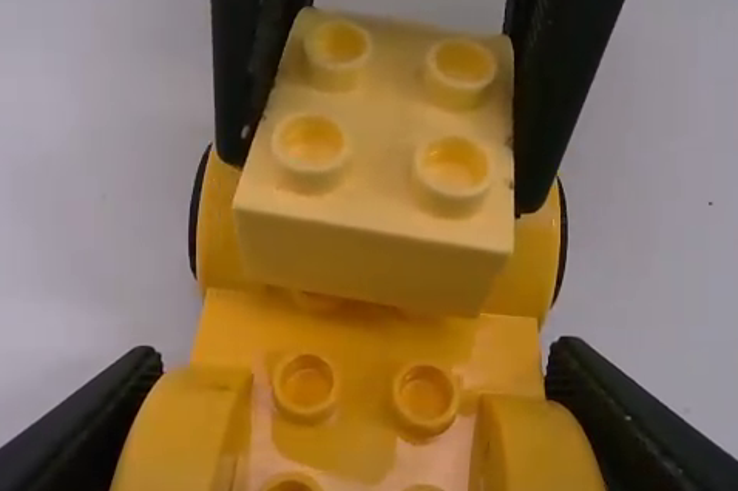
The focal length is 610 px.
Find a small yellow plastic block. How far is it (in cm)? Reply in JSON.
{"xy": [374, 196], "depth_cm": 7.2}
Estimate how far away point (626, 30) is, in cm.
16.8
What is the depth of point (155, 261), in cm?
11.9
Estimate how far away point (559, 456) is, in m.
0.07
